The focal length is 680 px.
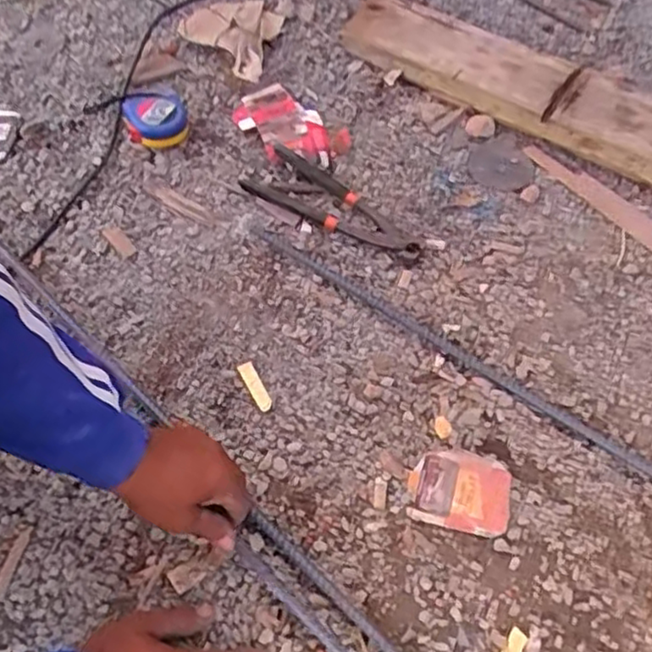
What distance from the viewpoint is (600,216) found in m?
0.752

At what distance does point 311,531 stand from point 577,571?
23.5cm

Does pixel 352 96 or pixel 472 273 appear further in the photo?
pixel 352 96

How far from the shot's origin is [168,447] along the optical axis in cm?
52.6

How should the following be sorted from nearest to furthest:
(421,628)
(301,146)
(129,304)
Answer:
1. (421,628)
2. (129,304)
3. (301,146)

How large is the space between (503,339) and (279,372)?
0.751ft

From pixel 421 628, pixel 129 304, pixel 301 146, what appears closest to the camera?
pixel 421 628

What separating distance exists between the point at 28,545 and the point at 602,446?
529 millimetres

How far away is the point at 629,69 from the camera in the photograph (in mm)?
846

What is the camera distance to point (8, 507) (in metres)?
0.614

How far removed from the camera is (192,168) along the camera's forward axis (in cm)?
78.4

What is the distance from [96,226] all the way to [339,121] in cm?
30.7

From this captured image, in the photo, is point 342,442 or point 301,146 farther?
point 301,146

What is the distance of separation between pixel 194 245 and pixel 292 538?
330 mm

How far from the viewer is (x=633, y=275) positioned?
71.8 centimetres

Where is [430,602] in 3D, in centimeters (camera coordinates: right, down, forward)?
(8.9, 23.5, 57.8)

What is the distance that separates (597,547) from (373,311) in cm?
30.1

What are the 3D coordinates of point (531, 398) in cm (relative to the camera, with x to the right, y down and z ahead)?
(19.8, 7.0, 65.4)

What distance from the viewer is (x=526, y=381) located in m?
0.664

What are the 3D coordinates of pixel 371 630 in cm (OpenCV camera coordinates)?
(3.7, 24.9, 55.6)

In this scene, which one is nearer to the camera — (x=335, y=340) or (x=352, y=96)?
(x=335, y=340)

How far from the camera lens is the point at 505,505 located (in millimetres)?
611

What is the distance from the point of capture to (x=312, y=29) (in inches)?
34.20
